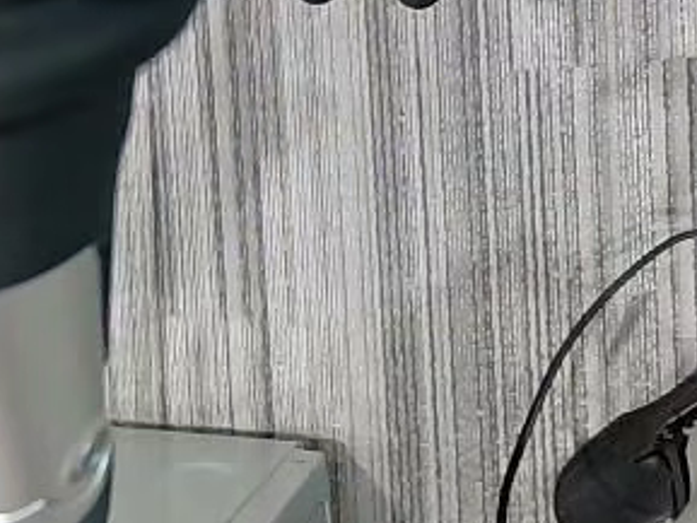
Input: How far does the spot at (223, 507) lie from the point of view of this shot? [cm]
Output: 53 centimeters
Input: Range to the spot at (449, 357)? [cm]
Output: 58 centimeters
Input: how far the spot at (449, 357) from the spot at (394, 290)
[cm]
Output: 6 centimeters
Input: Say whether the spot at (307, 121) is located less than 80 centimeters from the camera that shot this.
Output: Yes
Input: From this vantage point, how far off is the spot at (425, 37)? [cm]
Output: 54 centimeters
